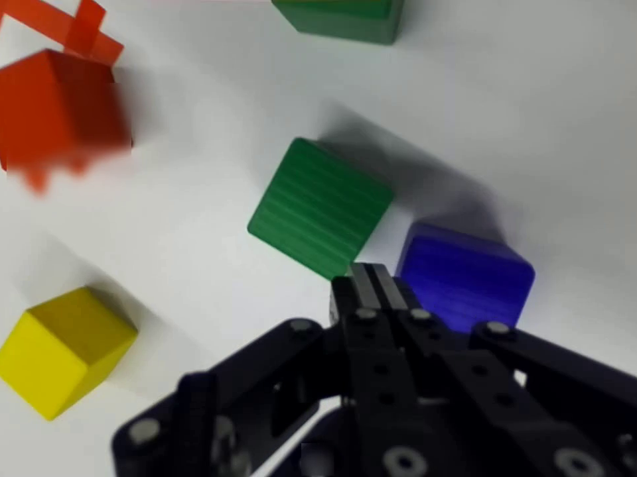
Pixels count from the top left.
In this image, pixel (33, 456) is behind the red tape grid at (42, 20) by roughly 58 millimetres.
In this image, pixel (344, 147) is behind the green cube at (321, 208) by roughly 43 millimetres.
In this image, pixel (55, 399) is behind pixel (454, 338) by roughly 121 millimetres.
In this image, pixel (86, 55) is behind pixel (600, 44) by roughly 42 millimetres.
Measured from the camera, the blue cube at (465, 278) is 191 millimetres away.
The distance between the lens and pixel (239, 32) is 239 millimetres.
